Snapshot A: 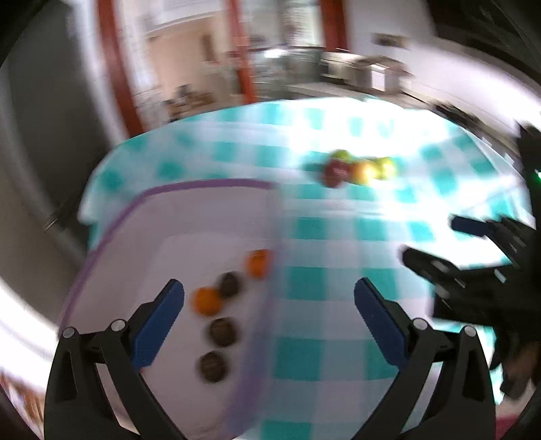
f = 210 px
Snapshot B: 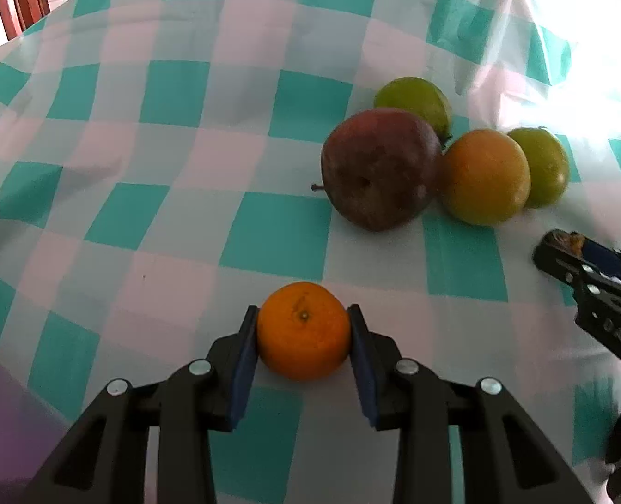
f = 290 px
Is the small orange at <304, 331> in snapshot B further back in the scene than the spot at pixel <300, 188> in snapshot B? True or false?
false

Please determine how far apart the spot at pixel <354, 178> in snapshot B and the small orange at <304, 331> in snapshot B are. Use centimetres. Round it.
The small orange at <304, 331> in snapshot B lies at a distance from the spot at pixel <354, 178> in snapshot B of about 7 cm.

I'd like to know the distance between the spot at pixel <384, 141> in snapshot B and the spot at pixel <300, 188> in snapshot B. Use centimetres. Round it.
A string stretched from the spot at pixel <384, 141> in snapshot B to the spot at pixel <300, 188> in snapshot B would measure 7 cm.

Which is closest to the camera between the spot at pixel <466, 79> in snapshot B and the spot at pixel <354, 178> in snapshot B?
Checking the spot at pixel <466, 79> in snapshot B against the spot at pixel <354, 178> in snapshot B, the one with less depth is the spot at pixel <354, 178> in snapshot B.

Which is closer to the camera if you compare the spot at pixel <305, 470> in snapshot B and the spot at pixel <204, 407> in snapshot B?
Between the spot at pixel <305, 470> in snapshot B and the spot at pixel <204, 407> in snapshot B, the one closer to the camera is the spot at pixel <204, 407> in snapshot B.

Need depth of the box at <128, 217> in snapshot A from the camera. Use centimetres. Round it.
The camera sees the box at <128, 217> in snapshot A at a depth of 29 cm.

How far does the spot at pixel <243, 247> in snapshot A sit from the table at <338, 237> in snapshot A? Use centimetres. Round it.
The direct distance between the table at <338, 237> in snapshot A and the spot at pixel <243, 247> in snapshot A works out to 16 cm.

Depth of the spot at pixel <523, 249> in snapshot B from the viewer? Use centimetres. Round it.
Measured from the camera, the spot at pixel <523, 249> in snapshot B is 15 cm away.

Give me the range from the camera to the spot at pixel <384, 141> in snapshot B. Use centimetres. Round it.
The camera sees the spot at pixel <384, 141> in snapshot B at a depth of 11 cm.

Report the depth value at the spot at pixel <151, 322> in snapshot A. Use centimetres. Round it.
Along the camera's viewing axis, the spot at pixel <151, 322> in snapshot A is 7 cm out.

